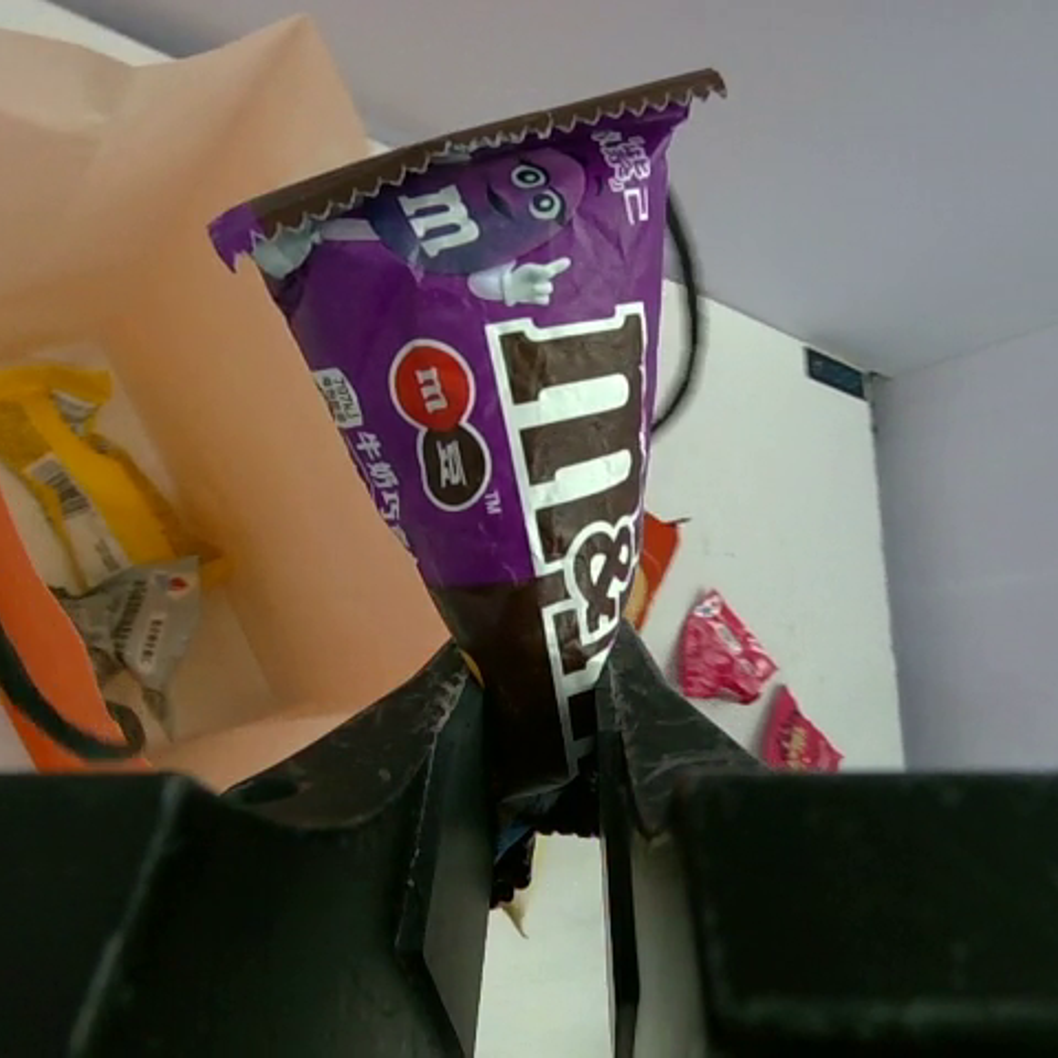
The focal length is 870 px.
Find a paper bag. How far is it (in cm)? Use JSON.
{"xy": [78, 166], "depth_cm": 23.0}
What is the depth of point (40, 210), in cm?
25.2
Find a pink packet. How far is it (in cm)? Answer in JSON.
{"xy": [724, 662], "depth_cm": 67.3}
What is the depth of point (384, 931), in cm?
6.2
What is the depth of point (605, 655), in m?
0.116
